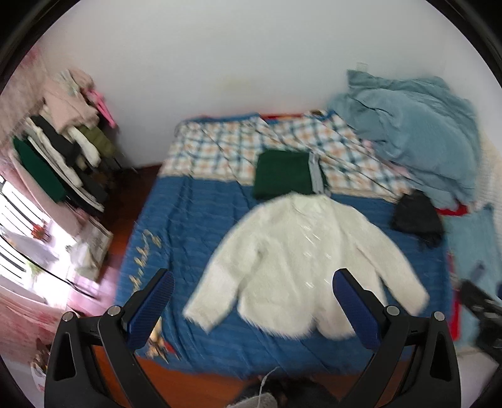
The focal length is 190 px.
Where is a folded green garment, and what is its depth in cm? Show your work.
Pixel: (282, 176)
Edge pixels: (254, 176), (322, 169)
Span in pixels = √((322 - 254)² + (176 - 169)²) = 68 px
Actual span ≈ 30.7 cm
Distance = focal length · actual span / span in pixels = 190 · 30.7 / 68 = 85.8 cm
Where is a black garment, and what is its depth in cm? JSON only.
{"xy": [414, 217], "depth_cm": 64.2}
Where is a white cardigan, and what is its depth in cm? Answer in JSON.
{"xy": [301, 260], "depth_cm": 66.0}
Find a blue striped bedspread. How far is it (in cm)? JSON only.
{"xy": [188, 226], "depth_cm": 80.1}
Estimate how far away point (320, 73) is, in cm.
91.1
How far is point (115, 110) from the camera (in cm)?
115.2
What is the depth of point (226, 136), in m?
1.102
